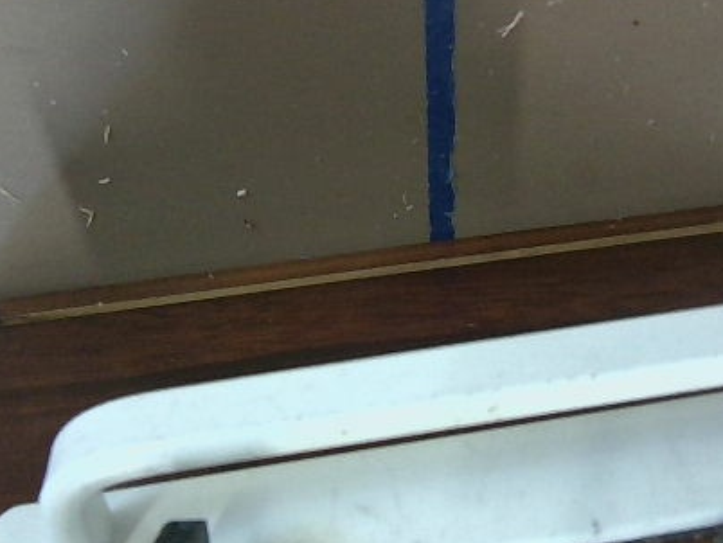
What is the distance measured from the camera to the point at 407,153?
29.6cm

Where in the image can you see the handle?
(495, 430)

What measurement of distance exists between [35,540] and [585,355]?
0.392 ft

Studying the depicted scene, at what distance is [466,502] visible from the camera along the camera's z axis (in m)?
0.173

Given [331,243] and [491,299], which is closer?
[491,299]

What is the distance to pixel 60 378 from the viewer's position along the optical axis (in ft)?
0.924

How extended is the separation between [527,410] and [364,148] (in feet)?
0.531

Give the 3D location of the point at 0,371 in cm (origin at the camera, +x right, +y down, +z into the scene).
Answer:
(-12.1, 3.4, 28.8)

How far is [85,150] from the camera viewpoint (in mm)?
287

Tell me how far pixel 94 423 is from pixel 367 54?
0.535 ft

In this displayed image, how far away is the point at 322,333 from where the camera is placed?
0.934 ft

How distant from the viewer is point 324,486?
0.178 metres

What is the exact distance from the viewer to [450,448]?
184mm

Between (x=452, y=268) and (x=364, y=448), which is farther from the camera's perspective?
(x=452, y=268)

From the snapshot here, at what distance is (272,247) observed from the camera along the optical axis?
315mm

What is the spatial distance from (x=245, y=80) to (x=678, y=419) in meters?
0.171

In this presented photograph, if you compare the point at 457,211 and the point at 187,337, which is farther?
the point at 457,211

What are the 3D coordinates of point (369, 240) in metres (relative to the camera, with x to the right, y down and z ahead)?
(0.003, -0.012, 0.316)
